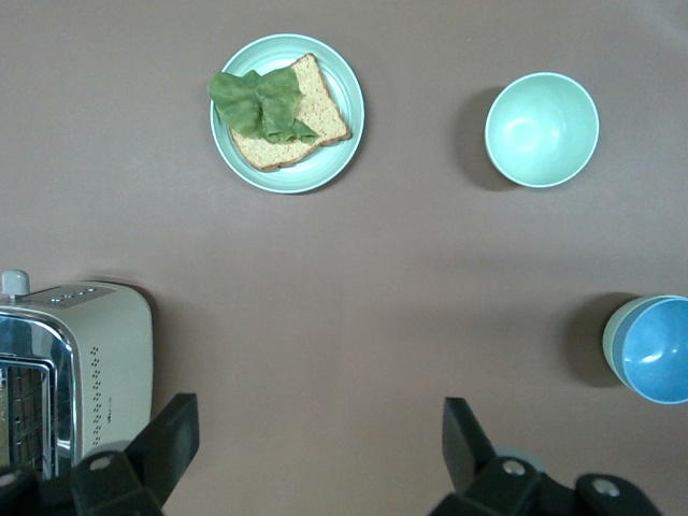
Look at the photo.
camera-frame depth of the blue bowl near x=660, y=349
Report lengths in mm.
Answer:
Looks like 558 mm.
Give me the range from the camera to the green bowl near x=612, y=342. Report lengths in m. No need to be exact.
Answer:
It's about 0.53 m away.
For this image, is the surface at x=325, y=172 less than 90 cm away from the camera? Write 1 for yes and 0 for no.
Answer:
1
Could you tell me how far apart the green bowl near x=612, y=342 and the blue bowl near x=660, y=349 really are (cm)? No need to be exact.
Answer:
Close to 9 cm.
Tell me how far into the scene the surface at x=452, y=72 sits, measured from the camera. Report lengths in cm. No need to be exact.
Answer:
It's about 55 cm away.
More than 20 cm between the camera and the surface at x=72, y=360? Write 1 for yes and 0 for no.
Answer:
1
